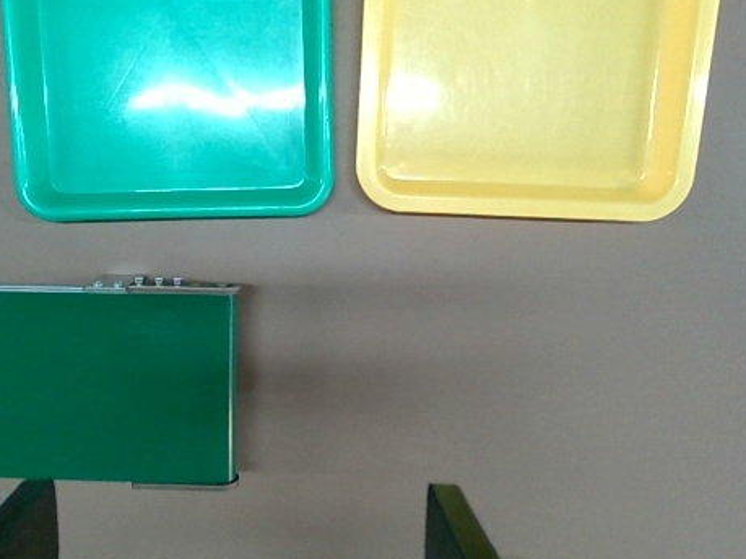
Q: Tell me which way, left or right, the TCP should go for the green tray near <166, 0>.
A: left
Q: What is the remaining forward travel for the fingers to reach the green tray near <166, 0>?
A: 0.364 m
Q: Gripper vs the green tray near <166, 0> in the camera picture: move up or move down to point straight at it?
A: up
